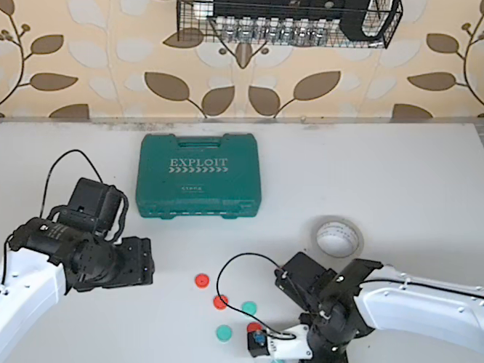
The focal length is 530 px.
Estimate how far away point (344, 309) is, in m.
0.654
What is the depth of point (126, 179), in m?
1.090
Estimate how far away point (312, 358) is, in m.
0.780
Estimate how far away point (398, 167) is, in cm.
116.8
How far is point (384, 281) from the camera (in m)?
0.624
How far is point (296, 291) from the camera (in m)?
0.736
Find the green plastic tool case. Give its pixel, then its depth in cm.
(220, 177), 107.5 cm
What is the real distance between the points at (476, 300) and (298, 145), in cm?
67.9
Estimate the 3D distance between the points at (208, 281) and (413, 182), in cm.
48.1
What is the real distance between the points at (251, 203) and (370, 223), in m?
0.231
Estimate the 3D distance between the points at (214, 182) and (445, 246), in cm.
45.3
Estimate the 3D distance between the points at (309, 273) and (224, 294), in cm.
25.1
